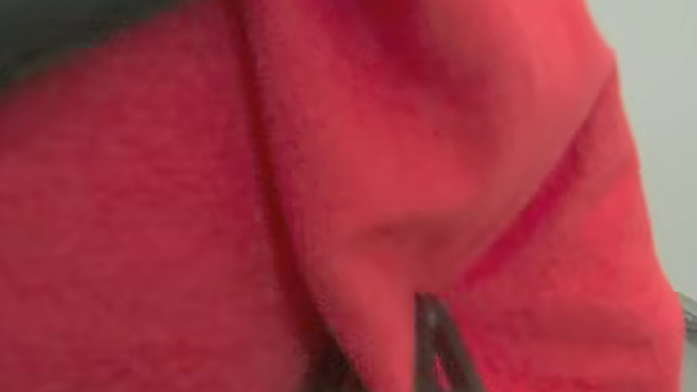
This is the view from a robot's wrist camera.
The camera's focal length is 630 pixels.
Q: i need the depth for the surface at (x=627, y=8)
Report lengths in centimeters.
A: 74.4 centimeters
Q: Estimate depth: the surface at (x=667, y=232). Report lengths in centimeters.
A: 78.0 centimeters
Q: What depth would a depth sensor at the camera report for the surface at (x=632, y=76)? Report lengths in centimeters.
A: 76.3 centimeters
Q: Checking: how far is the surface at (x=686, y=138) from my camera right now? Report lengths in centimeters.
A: 73.0 centimeters
